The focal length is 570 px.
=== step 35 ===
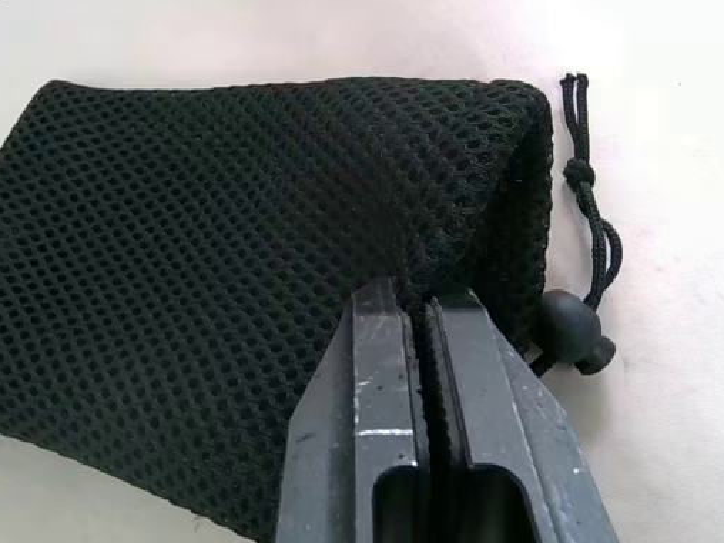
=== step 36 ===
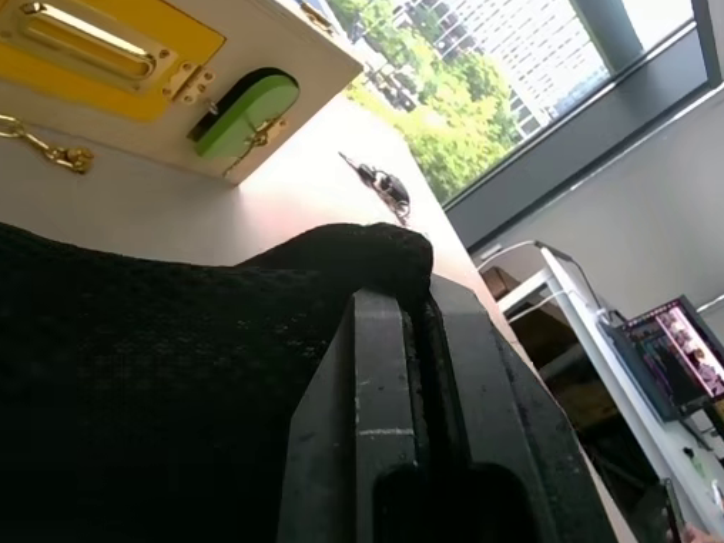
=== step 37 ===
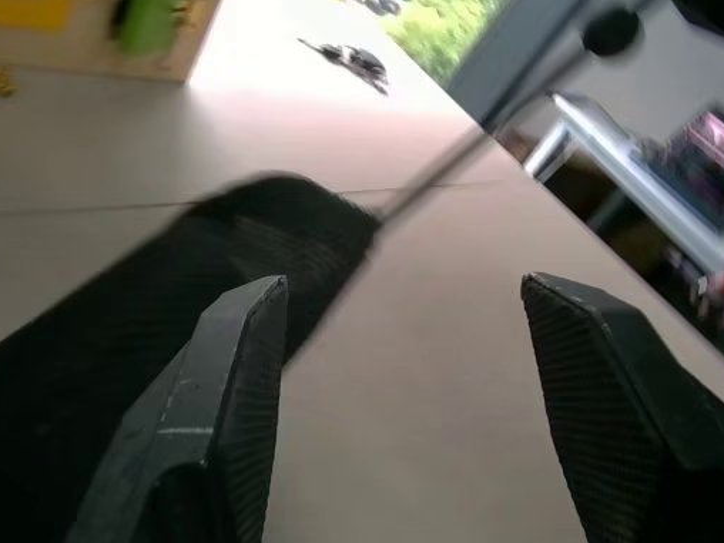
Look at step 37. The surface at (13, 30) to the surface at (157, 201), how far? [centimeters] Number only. 11.0
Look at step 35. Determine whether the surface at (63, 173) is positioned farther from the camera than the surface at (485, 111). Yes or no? yes
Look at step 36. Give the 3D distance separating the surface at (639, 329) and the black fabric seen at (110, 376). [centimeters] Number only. 142.0
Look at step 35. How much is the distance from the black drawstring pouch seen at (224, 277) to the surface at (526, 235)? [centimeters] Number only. 5.8
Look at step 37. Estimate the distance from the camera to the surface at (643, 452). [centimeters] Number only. 6.5
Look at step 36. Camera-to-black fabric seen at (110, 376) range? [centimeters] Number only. 10.0
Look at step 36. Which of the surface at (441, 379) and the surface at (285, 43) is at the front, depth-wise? surface at (441, 379)
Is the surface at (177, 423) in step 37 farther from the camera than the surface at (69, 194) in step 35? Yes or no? no
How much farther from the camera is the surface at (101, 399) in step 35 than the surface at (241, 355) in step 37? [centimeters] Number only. 3.5
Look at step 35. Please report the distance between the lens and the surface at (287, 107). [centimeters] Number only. 12.3
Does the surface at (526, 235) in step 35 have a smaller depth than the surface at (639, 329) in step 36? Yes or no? yes
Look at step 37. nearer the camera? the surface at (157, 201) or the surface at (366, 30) surface at (157, 201)
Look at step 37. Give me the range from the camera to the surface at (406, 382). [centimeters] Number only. 28.0
